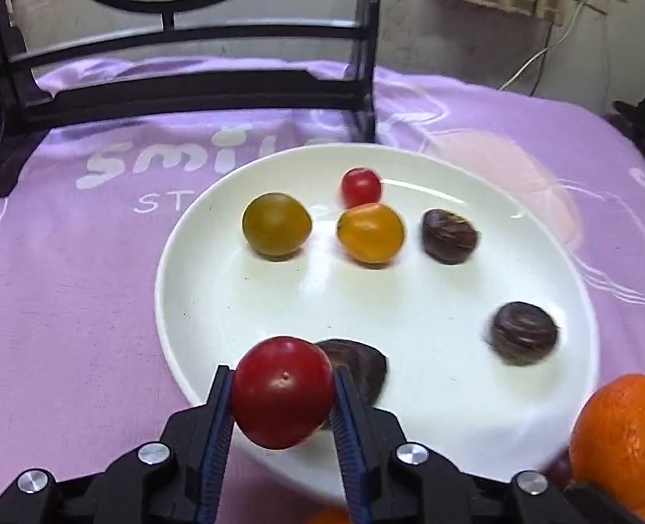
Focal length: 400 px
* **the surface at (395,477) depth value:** 7.5 cm
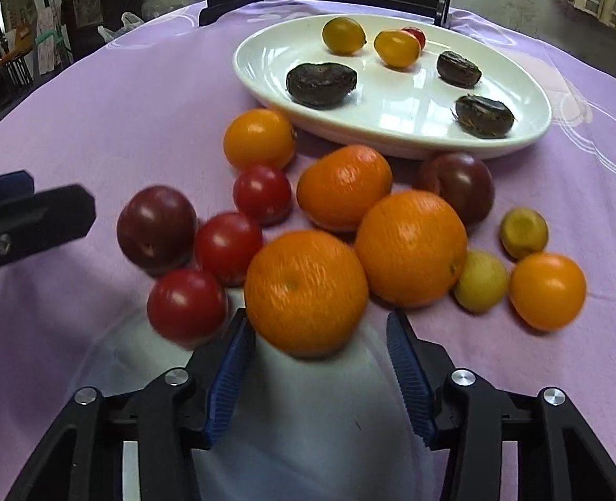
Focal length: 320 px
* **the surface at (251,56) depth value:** 22.6 cm
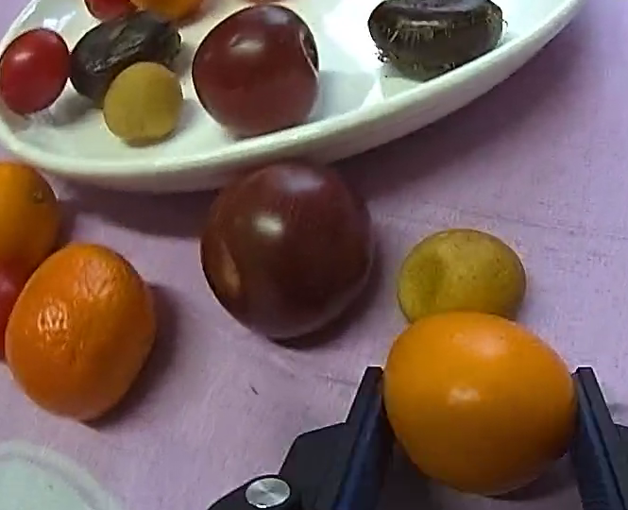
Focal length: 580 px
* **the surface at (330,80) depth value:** 19.4 cm
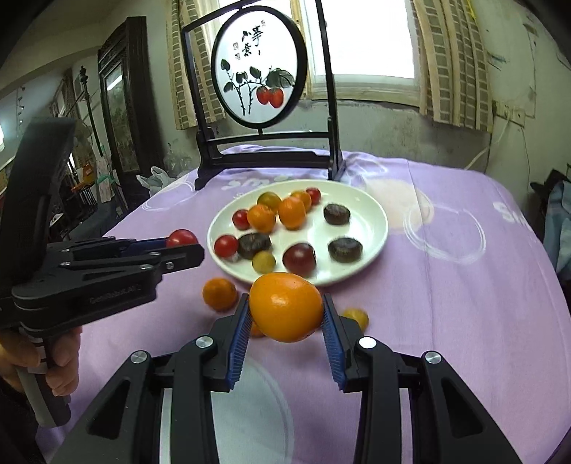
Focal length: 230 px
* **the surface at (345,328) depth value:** 8.5 cm
